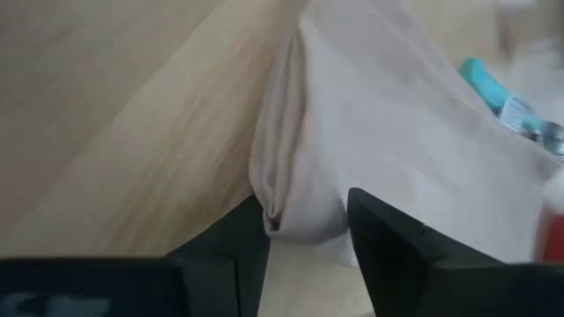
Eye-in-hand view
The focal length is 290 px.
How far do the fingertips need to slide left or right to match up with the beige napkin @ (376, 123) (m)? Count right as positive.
0.034
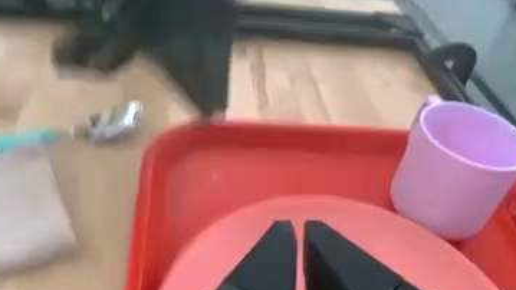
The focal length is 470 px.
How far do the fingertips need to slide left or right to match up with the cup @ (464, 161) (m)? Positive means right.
0.148
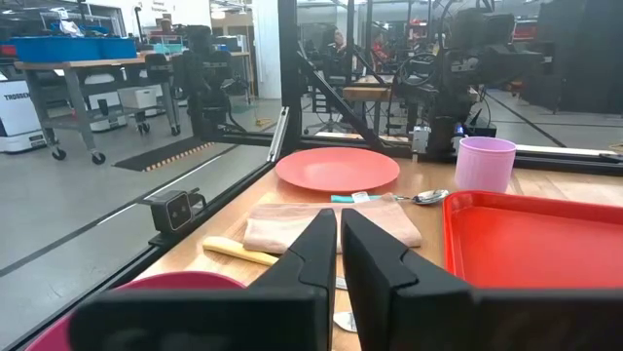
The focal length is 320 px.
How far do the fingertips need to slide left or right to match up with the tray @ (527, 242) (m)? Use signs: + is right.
0.272
